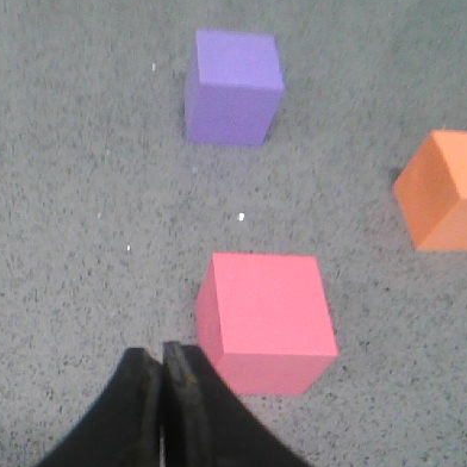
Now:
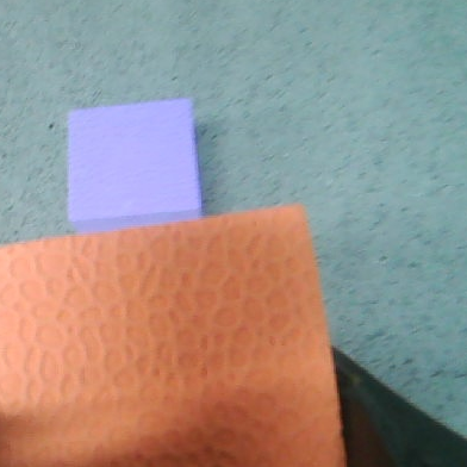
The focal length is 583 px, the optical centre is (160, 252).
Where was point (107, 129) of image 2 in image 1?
[219, 39]
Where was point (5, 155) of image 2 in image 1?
[115, 71]
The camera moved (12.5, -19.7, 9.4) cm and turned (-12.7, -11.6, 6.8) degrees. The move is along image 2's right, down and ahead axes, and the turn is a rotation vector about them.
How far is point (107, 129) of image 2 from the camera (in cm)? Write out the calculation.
Same point in image 1: (219, 39)
Lens distortion: small
With the camera's turn undone = (219, 39) rotated by (12.7, 11.6, -6.8) degrees = (319, -151)
Disparity in y = -151 − 129 = -280 px
Pixels from centre = -151 − 252 = -403 px
Depth = (focal length × move down − pixels from centre × move ahead) / disparity = (583 × (-19.7) − (-403) × 9.4) / (-280) = (-11485.1 − (-3788.2)) / (-280) = -7696.9 / (-280) = 27.5 cm
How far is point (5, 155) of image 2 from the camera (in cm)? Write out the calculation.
Same point in image 1: (115, 71)
Lens distortion: small
With the camera's turn undone = (115, 71) rotated by (12.7, 11.6, -6.8) degrees = (203, -84)
Disparity in y = -84 − 155 = -239 px
Pixels from centre = -84 − 252 = -336 px
Depth = (focal length × move down − pixels from centre × move ahead) / disparity = (583 × (-19.7) − (-336) × 9.4) / (-239) = (-11485.1 − (-3158.4)) / (-239) = -8326.7 / (-239) = 34.8 cm
